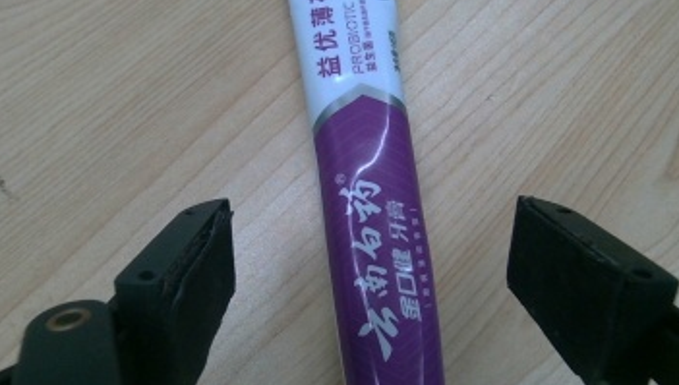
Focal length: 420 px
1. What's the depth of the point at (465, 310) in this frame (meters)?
0.146 meters
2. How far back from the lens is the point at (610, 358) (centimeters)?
7.2 centimeters
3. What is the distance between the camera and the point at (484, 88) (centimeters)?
16.0 centimeters
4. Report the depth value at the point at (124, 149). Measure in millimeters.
160 millimeters
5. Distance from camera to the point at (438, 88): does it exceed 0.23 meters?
nope
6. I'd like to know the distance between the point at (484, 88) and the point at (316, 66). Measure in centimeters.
6.5 centimeters
